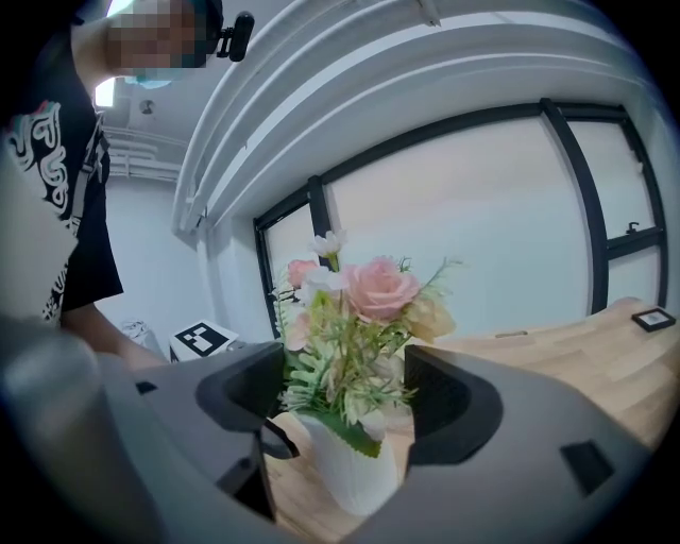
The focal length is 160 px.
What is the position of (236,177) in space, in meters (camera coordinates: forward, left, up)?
(1.156, 0.915, 0.790)

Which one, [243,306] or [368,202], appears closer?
[368,202]

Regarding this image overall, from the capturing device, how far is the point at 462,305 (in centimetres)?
76.5

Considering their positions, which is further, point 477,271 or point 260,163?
point 260,163

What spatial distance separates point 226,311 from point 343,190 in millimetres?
2002

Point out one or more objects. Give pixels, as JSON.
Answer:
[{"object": "flowers", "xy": [356, 309]}]

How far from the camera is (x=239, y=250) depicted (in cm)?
148.1

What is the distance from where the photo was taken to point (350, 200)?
1089 mm

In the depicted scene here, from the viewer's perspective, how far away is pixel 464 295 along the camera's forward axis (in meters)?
0.76

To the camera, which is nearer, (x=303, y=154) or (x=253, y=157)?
(x=303, y=154)

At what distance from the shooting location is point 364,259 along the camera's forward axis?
42.28 inches

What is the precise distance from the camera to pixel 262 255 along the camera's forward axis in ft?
5.37

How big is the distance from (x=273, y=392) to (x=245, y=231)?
184.2 cm

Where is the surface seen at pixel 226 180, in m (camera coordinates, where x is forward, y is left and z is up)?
(1.181, 1.043, 0.805)

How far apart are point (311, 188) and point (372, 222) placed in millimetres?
549

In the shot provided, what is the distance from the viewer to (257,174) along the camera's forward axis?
45.02 inches

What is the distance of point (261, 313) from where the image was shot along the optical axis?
1570 millimetres

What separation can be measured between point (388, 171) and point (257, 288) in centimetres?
159.7
